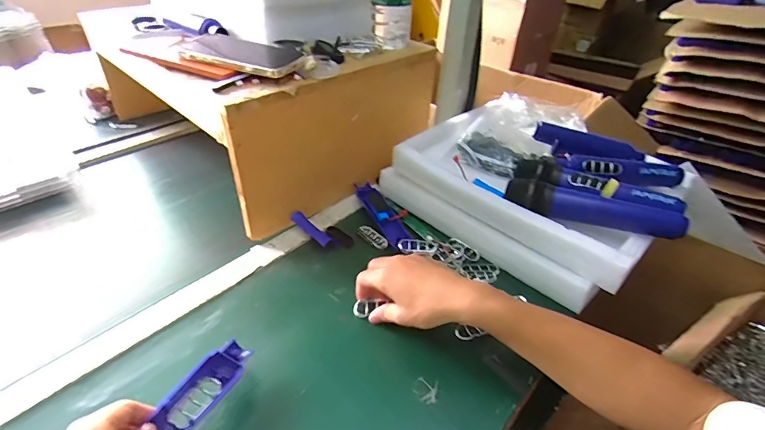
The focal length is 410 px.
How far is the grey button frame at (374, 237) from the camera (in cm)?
60.3
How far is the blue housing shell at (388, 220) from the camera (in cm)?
63.5
